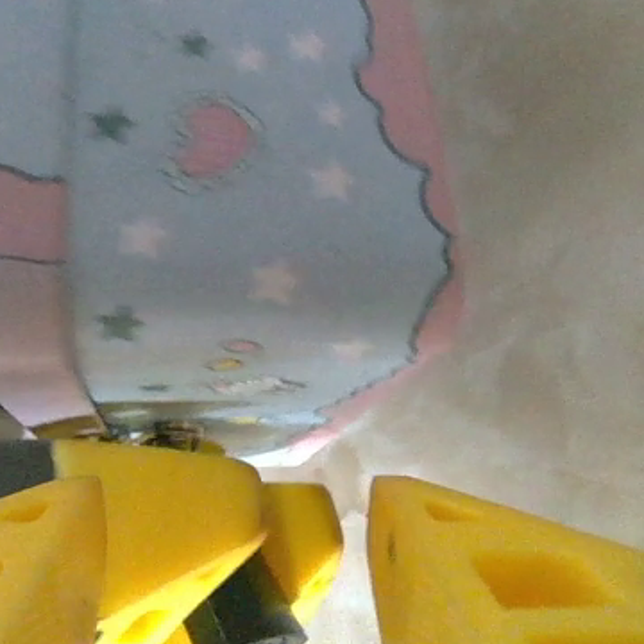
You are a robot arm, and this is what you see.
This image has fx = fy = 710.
[INFO] gripper translation to the tin at pixel [197, 131]: left: 6 millimeters, up: 43 millimeters, forward: 29 millimeters
